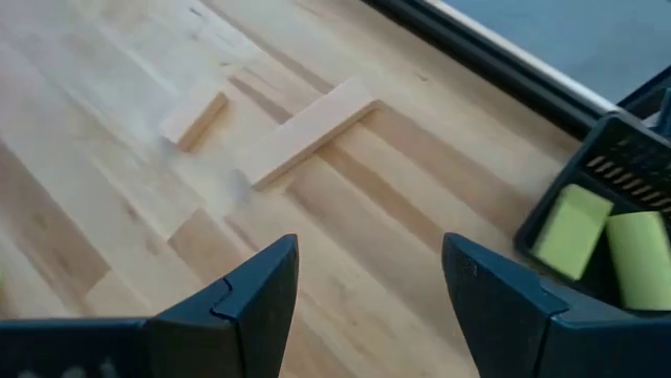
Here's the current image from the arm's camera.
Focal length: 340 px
Relative to the hand, does the black bin at (x=629, y=147) fall on the left or right? Reply in plain English.
For alignment with the black bin at (x=629, y=147), the direction of travel is right.
how much further does the gripper need to advance to be level with the black bin at (x=629, y=147)
Reply in plain English.
Moving straight along its axis, the tool tip reaches the level of the black bin at (x=629, y=147) after 116 mm.
What up/down adjustment of the end effector, in its own frame, centers it on the black bin at (x=629, y=147)? Reply in plain English.
The end-effector-frame vertical offset from the gripper line to the black bin at (x=629, y=147) comes out to 5 mm up.
